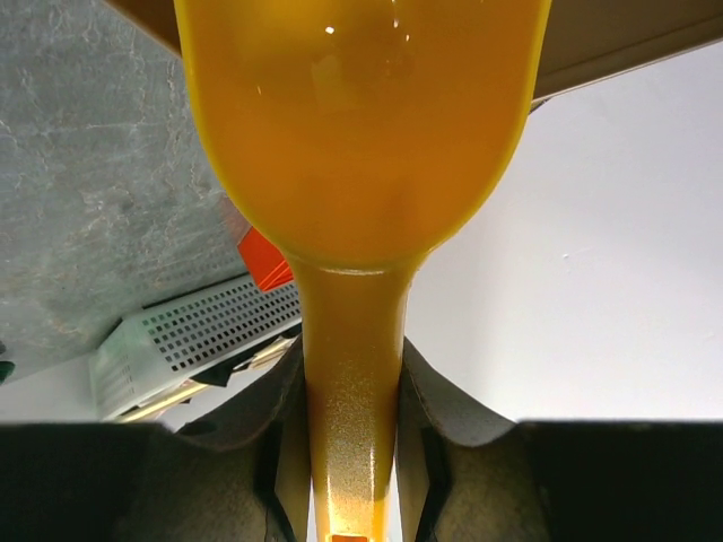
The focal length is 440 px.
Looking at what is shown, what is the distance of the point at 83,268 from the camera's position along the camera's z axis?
0.34 meters

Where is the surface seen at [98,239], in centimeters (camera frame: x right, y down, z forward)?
(-18.3, -2.3, 30.7)

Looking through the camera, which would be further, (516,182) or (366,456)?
(516,182)

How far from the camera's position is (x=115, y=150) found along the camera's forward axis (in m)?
0.22

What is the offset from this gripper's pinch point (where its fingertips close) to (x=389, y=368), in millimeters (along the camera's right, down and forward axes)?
(9, 2, -42)

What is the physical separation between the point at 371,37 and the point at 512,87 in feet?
0.09

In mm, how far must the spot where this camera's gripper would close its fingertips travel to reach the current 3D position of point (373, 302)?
54

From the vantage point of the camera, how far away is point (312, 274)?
0.09m

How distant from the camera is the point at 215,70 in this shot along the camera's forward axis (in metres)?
0.07

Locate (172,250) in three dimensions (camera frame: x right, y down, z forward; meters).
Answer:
(-0.172, -0.020, 0.404)

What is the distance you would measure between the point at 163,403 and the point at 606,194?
24.79 inches

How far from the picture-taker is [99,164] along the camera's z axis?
0.730 feet

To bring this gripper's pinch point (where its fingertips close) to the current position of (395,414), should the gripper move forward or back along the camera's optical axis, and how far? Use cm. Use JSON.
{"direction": "back", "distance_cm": 3.8}

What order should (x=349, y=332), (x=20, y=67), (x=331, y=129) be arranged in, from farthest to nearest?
(x=20, y=67), (x=349, y=332), (x=331, y=129)

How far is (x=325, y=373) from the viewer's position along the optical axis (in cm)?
10.5

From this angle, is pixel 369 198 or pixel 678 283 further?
pixel 678 283

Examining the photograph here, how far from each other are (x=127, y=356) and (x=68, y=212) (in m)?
0.33

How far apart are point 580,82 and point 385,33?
8.2cm

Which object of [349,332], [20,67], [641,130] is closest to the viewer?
[349,332]

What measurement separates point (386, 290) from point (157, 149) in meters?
0.19

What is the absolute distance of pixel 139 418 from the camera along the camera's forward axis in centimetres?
61.9

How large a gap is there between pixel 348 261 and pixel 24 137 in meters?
0.17

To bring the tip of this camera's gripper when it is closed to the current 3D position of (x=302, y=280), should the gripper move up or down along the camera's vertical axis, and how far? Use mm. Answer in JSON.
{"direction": "up", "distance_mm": 19}

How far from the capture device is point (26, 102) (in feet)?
0.53

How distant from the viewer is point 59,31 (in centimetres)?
14.2

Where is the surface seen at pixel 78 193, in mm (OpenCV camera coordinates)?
(-153, -43, 238)

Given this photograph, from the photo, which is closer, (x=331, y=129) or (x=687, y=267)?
(x=331, y=129)
